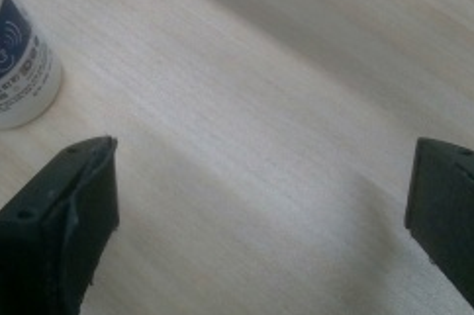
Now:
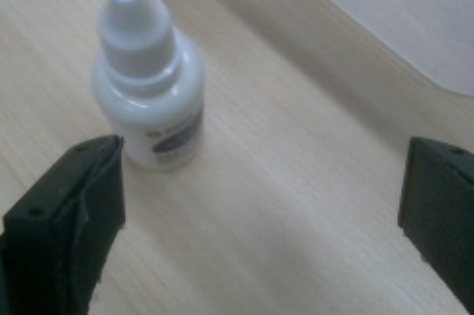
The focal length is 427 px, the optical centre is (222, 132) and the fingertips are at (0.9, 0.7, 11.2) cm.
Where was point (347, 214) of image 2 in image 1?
[259, 150]
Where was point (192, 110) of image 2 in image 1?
out of view
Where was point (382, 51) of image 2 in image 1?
out of view
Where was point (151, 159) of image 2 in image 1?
out of view
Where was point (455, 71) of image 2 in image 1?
out of view
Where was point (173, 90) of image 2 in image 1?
out of view
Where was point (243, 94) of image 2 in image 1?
[117, 21]
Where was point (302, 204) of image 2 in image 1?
[198, 146]
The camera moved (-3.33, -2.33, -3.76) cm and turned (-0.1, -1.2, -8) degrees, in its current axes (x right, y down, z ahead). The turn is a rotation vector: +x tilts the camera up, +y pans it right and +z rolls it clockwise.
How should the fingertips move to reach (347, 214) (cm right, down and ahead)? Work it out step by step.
In image 1: (259, 150)
Lens distortion: small
With the camera's turn undone = (259, 150) rotated by (0.1, 1.2, 8) degrees = (265, 155)
Disparity in x = 265 - 347 = -82 px
Pixels from centre = 265 - 222 = 43 px
Depth = (focal length · move right - pixels from centre · move ahead) / disparity = (427 · (-3.33) - 43 · (-3.76)) / (-82) = (-1421.91 - (-161.68)) / (-82) = -1260.23 / (-82) = 15.4 cm
Right of the camera = (x - centre x) · depth / focal length = (347 - 222) · 15.4 / 427 = 4.5 cm
Down from the camera = (y - centre y) · depth / focal length = (214 - 132) · 15.4 / 427 = 3.0 cm
From the fingertips = (right, down, depth) - fingertips = (4.5, 3.0, 15.4) - (0.9, 0.7, 11.2) = (3.6, 2.3, 4.2) cm
Between the fingers? no
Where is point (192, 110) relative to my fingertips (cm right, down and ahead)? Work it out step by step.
In image 1: out of view, so can't triangulate
Estimated depth ≈ 11.8 cm
Right of the camera = (x - centre x) · depth / focal length = (192 - 222) · 11.8 / 427 = -0.8 cm
Down from the camera = (y - centre y) · depth / focal length = (110 - 132) · 11.8 / 427 = -0.6 cm
From the fingertips = (right, down, depth) - fingertips = (-0.8, -0.6, 11.8) - (0.9, 0.7, 11.2) = (-1.7, -1.3, 0.6) cm
Between the fingers? maybe
